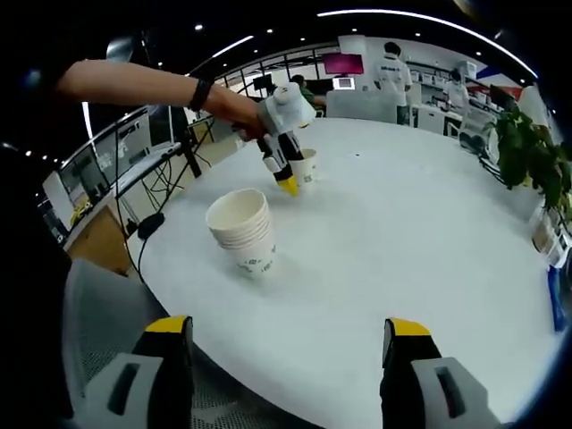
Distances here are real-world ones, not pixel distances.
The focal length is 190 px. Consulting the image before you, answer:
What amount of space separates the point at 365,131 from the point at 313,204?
0.582 metres

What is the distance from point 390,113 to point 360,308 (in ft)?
3.415

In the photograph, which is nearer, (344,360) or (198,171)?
(344,360)

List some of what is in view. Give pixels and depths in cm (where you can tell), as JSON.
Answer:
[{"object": "single cup", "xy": [304, 167], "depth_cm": 35.4}, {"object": "grey chair", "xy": [98, 313]}, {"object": "plant", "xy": [532, 156]}]

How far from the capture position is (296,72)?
4.039 m

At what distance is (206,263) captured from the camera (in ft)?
1.005

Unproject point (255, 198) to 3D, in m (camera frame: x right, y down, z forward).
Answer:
(-0.041, -0.035, 0.231)

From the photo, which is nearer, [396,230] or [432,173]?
[396,230]

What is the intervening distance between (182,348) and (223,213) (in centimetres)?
18.6

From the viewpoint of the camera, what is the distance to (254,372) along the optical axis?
16.7 cm

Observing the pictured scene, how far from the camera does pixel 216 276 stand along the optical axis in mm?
281

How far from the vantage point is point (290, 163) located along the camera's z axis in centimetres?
35.1

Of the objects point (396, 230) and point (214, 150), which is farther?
point (214, 150)

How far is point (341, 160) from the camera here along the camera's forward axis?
509 millimetres

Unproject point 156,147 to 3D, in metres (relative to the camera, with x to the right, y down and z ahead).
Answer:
(-0.526, -0.319, 0.573)

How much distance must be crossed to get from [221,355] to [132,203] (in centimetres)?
271.8

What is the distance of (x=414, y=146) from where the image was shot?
1.820 ft

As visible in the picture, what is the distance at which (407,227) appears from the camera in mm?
283
